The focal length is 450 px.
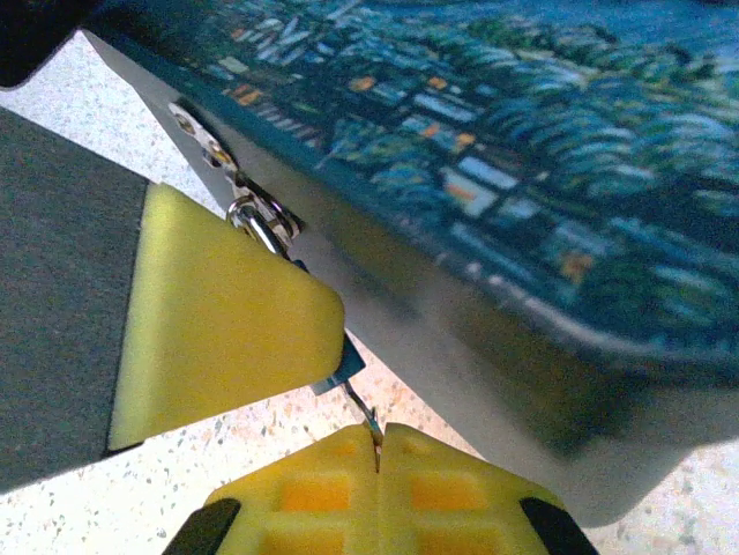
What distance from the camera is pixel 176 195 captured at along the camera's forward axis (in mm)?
60

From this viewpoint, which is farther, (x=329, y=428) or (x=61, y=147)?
(x=329, y=428)

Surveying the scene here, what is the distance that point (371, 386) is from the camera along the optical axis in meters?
0.155

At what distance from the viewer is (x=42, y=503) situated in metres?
0.190

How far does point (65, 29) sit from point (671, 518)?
7.73 inches

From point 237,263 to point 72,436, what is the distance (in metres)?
0.028

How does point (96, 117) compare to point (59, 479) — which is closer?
point (59, 479)

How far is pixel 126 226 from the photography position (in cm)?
5.6

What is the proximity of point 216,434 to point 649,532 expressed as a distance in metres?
0.141

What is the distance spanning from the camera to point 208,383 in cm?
6.0

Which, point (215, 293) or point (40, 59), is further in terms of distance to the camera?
point (40, 59)

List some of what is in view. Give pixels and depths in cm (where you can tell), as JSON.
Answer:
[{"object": "metal hasp plate", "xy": [202, 137]}, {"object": "padlock", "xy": [343, 368], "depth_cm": 8.4}, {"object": "thin dark key", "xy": [373, 427], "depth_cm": 9.0}]

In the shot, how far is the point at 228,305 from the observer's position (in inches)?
2.45

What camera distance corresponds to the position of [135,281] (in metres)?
0.055

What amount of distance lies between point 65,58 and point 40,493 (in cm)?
34.0

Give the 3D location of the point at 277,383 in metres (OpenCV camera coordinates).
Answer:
(-0.014, 0.016, 0.069)

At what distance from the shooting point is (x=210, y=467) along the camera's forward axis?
0.166 metres

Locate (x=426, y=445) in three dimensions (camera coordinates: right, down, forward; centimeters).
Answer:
(1.0, 2.9, 8.0)
